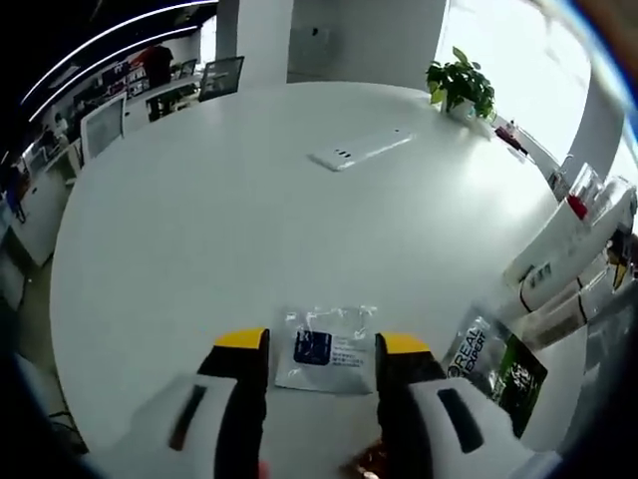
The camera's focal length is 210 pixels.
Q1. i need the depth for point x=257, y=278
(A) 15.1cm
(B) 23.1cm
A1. A

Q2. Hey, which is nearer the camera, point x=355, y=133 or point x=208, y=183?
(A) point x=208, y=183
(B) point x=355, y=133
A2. A

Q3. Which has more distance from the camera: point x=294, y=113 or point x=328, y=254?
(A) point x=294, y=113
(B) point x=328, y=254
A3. A

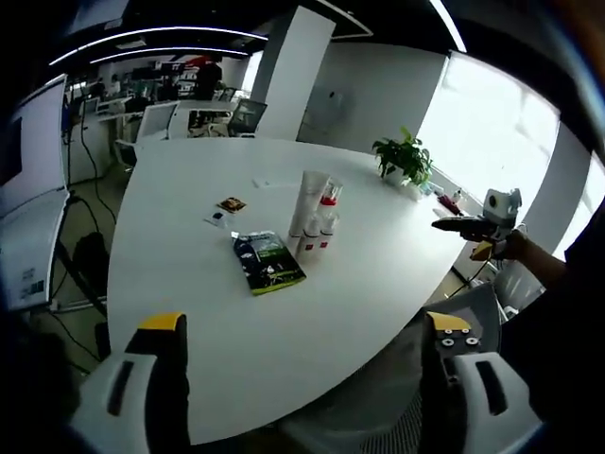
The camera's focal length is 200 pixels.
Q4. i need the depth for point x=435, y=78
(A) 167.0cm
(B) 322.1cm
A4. A

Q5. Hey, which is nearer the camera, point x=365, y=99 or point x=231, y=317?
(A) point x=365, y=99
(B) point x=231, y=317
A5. B

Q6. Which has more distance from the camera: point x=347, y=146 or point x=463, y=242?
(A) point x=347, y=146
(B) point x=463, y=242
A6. A

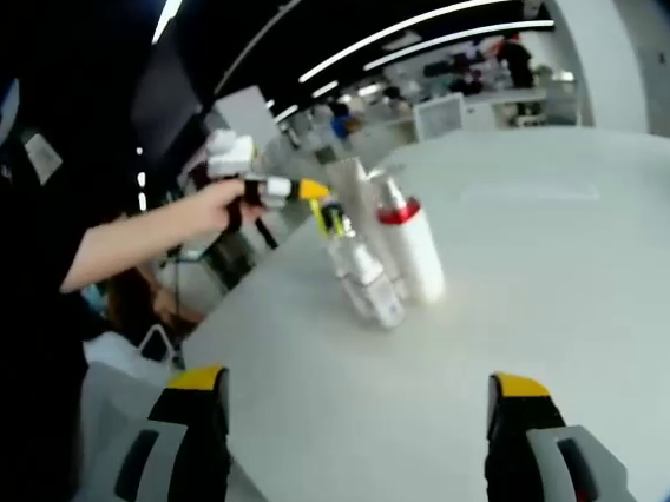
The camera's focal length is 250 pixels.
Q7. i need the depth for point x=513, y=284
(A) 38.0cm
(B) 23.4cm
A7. B

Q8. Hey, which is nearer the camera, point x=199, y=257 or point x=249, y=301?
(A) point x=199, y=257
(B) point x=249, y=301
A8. B

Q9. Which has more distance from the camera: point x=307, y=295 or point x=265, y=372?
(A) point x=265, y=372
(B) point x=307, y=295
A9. B

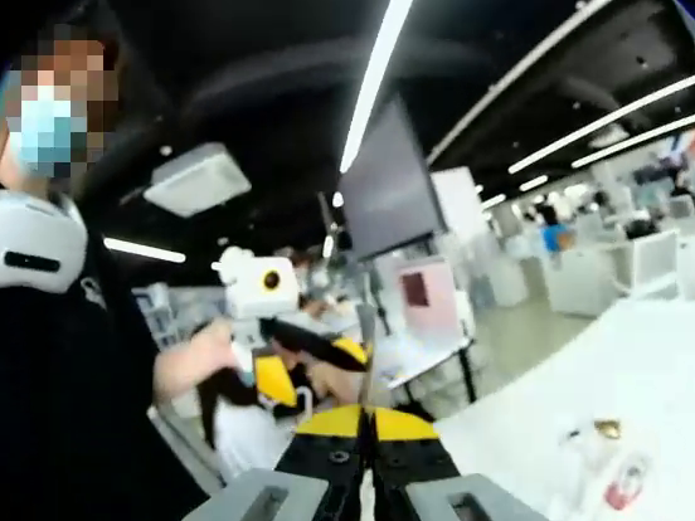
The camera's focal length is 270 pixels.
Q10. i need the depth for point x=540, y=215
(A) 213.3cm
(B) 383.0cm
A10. B

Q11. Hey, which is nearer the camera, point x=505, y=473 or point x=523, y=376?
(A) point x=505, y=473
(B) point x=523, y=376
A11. A

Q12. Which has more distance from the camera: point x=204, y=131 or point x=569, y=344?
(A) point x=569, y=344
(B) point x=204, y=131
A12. B

